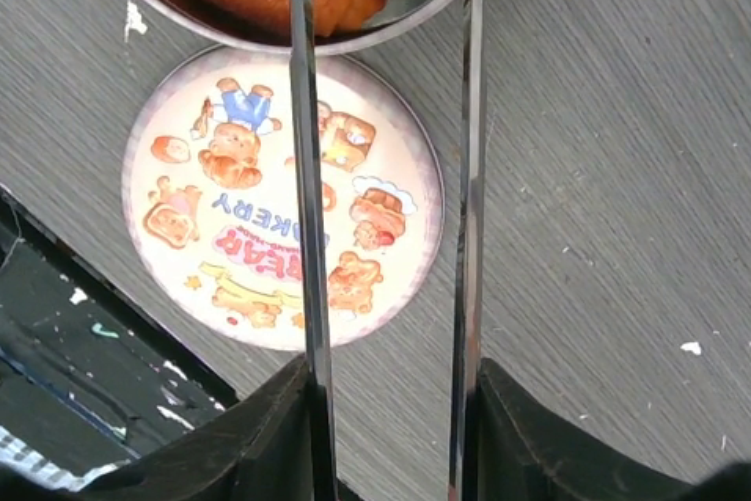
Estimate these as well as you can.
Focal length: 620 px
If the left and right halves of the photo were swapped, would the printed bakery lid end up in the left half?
No
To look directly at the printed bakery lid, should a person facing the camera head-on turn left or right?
Right
